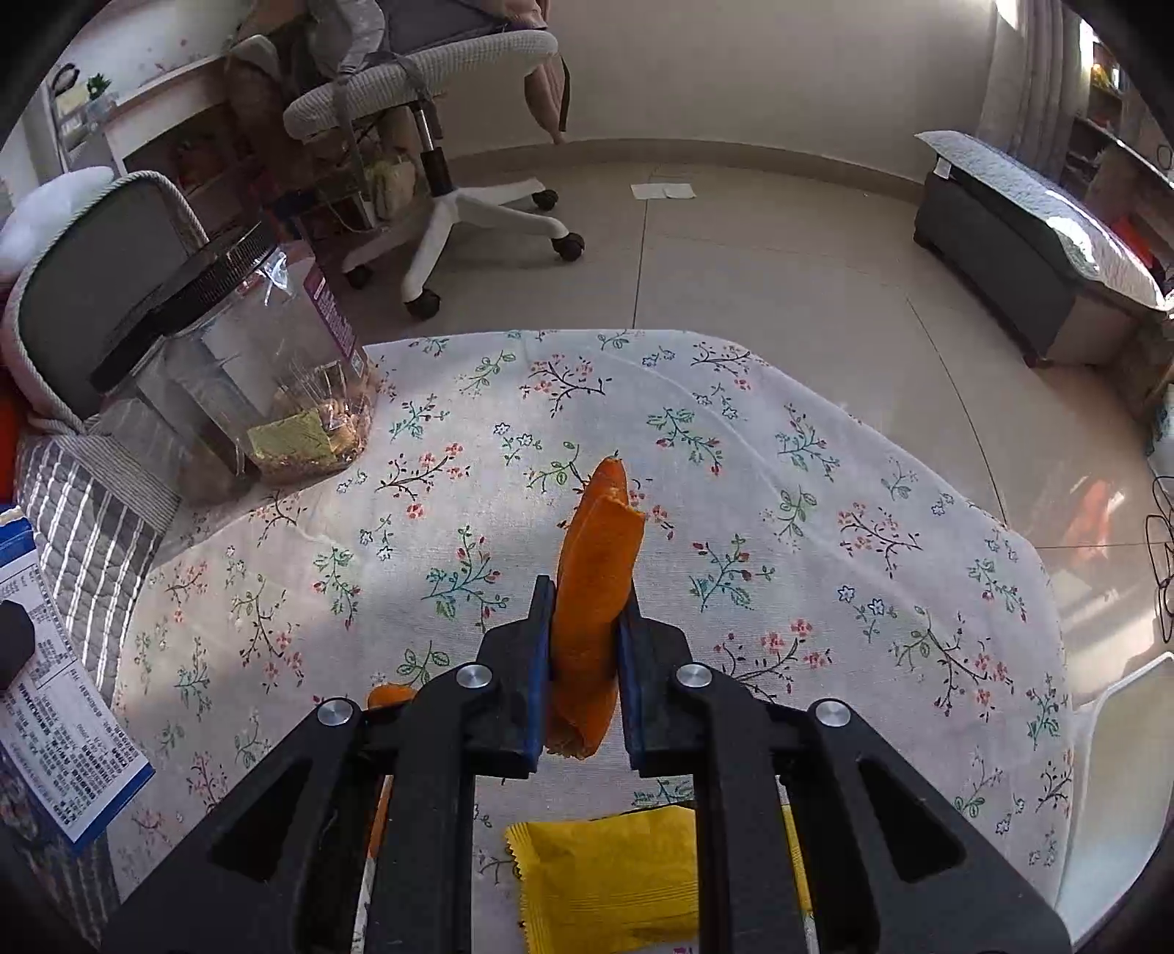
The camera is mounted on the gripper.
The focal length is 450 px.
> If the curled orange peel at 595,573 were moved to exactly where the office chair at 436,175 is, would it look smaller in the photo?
Yes
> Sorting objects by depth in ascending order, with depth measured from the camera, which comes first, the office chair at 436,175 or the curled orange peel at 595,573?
The curled orange peel
